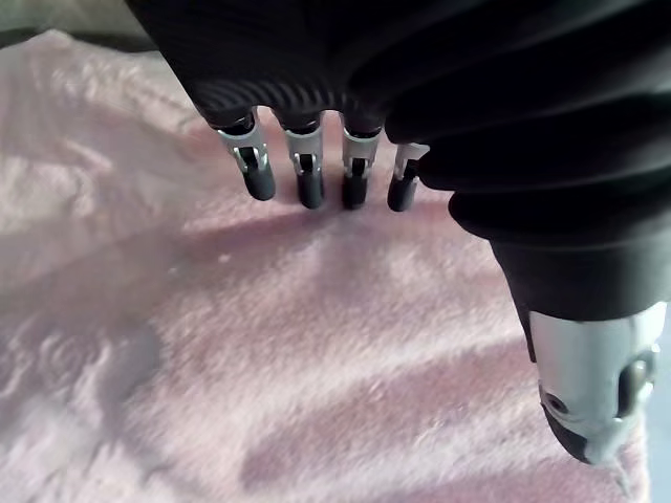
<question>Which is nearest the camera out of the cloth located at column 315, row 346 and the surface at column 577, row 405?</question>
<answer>The surface at column 577, row 405, it seems.</answer>
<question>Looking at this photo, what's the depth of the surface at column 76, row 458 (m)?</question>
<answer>0.124 metres.</answer>
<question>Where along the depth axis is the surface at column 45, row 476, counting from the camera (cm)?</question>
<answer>11.9 centimetres from the camera.</answer>
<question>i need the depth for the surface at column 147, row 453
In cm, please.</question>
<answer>It's roughly 12.6 centimetres from the lens.</answer>
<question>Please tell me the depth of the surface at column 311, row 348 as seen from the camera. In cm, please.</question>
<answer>Maybe 14.1 centimetres.</answer>
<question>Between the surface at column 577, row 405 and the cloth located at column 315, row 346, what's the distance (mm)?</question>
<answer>They're about 95 millimetres apart.</answer>
